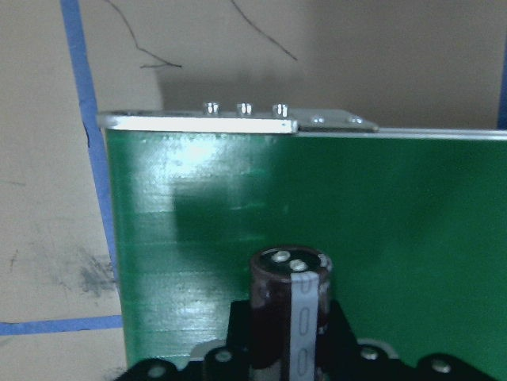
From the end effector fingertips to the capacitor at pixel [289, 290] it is 4.2cm.
